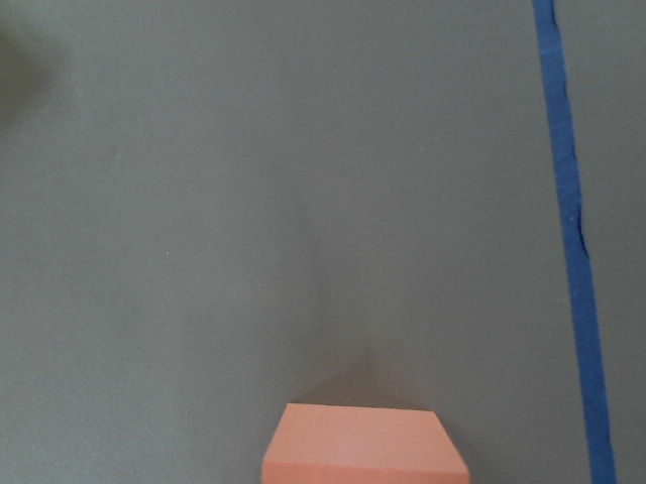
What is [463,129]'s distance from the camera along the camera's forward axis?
0.673 ft

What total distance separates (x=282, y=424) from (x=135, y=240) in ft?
0.344

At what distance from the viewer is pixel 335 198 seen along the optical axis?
0.208m

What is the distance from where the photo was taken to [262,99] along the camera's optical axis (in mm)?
212

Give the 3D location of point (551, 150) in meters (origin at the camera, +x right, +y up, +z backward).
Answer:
(0.099, 0.040, -0.202)

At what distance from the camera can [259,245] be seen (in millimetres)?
210

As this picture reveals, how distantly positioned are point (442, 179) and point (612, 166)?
7.2cm

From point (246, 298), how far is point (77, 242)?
0.274 feet

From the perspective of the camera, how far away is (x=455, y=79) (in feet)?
0.677

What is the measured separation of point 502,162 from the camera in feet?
0.667

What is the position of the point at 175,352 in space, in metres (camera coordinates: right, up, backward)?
(-0.066, -0.049, -0.211)

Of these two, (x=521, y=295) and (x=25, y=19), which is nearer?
(x=521, y=295)

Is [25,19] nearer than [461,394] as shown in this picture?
No

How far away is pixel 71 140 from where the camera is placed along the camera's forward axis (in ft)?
0.716

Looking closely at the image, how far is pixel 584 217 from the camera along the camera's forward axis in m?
0.200

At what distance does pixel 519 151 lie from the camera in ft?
0.666

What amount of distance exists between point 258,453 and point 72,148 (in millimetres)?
163

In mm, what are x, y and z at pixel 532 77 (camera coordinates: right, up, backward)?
(91, 73, -204)

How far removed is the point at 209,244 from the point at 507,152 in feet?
0.450

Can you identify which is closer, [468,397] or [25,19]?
[468,397]

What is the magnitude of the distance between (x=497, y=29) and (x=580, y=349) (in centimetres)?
14.3
